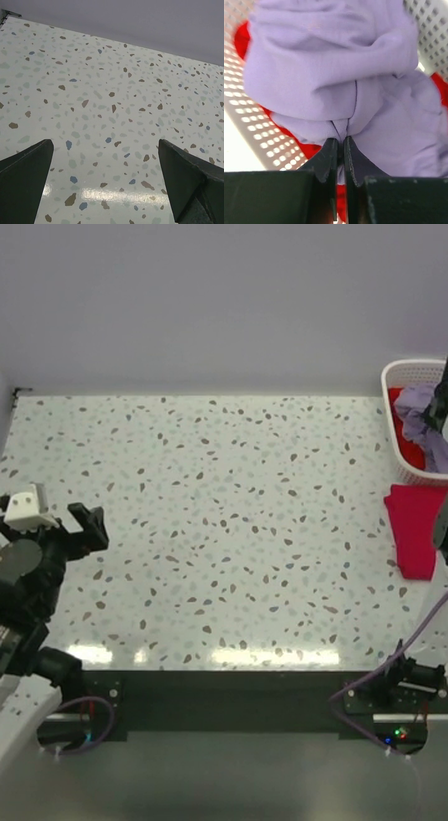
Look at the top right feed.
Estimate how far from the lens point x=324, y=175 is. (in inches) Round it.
3 in
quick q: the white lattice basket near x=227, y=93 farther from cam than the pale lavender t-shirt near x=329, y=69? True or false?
True
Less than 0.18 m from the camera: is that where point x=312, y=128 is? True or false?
True
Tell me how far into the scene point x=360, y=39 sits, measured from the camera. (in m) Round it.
0.16 m
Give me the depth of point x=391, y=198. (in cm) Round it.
3 cm
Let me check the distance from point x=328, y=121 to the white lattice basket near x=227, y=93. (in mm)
137 mm
